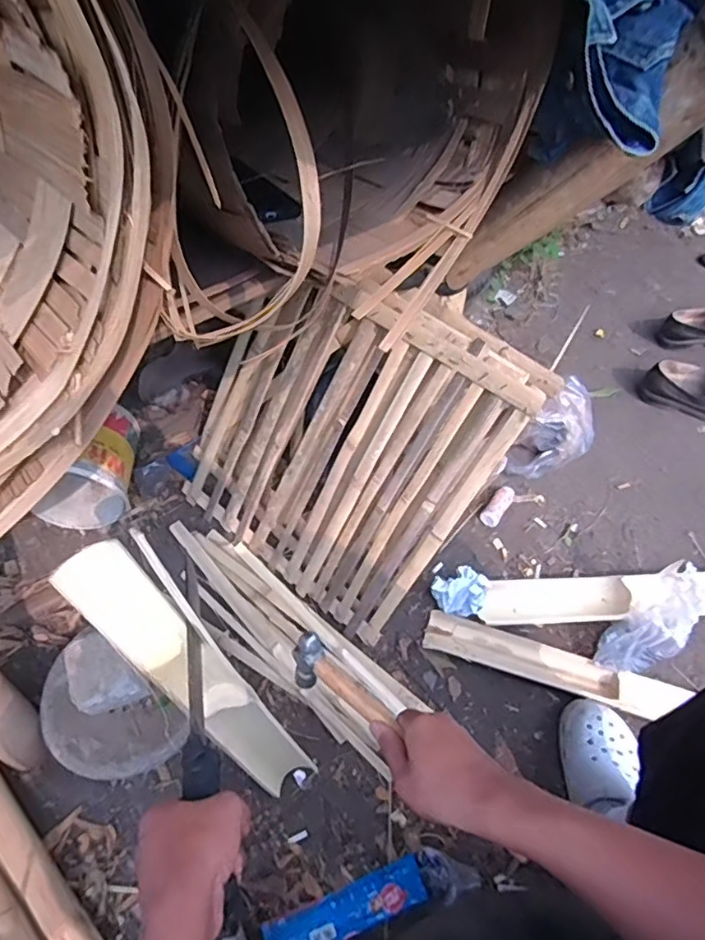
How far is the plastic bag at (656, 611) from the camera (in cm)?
92.7
